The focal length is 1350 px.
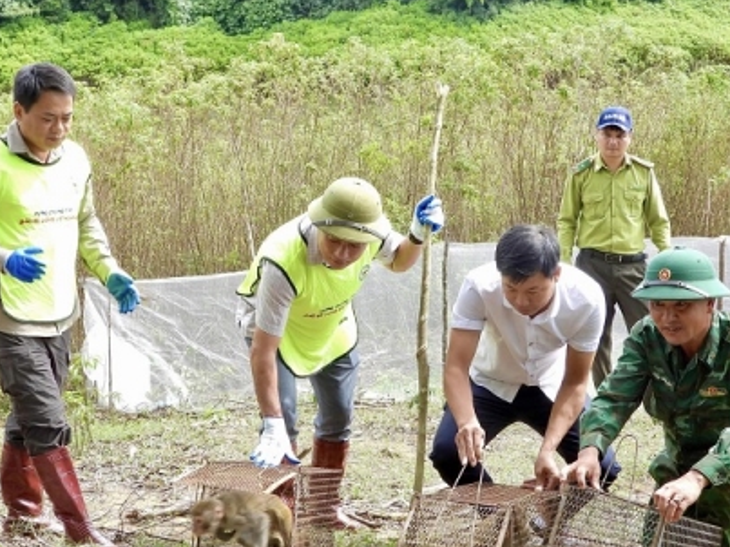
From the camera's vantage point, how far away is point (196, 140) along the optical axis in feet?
37.7

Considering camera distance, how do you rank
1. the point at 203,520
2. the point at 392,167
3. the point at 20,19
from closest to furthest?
the point at 203,520 → the point at 392,167 → the point at 20,19

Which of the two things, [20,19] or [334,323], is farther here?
[20,19]

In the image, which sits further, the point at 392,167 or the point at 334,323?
the point at 392,167

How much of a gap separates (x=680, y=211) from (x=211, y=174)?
188 inches

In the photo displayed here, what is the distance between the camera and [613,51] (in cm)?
1396

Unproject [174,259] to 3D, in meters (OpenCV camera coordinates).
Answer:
(-1.57, -0.11, 11.11)

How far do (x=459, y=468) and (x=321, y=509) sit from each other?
600 mm

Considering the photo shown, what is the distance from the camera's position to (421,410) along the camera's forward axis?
16.2 ft

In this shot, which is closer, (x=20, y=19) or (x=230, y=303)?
(x=230, y=303)

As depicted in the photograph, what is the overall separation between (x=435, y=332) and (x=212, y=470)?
514 cm

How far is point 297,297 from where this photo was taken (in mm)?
5429

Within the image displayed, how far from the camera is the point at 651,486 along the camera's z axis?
7.19 m

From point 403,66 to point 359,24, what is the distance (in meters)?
11.4

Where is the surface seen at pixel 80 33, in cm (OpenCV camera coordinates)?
(-478, -403, 2259)

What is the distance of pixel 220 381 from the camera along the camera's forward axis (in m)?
9.90

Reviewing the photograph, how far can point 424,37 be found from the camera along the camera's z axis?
23138 mm

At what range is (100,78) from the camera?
41.7ft

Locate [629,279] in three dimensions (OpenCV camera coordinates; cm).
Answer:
(167, 4, 851)

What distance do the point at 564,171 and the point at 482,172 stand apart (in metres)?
0.74

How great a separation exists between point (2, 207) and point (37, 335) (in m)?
0.51

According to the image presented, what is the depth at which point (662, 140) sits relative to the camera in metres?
13.3

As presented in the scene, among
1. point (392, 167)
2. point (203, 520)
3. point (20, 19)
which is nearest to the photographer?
point (203, 520)
